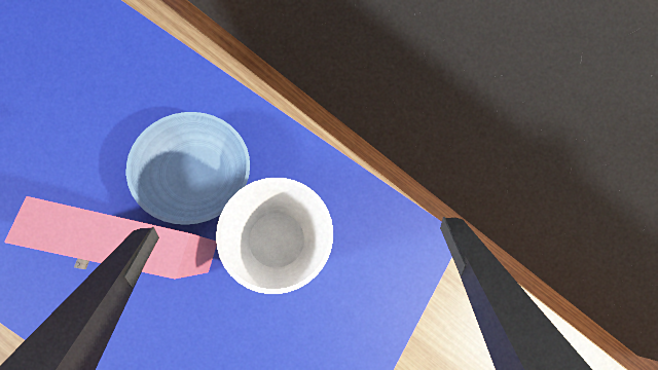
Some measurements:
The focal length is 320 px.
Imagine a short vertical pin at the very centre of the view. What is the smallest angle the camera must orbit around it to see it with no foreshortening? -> 74°
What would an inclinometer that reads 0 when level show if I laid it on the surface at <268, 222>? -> 0°
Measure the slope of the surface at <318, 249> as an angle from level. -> 81°
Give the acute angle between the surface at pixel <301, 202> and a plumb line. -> 9°
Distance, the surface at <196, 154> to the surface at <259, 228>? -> 9 cm
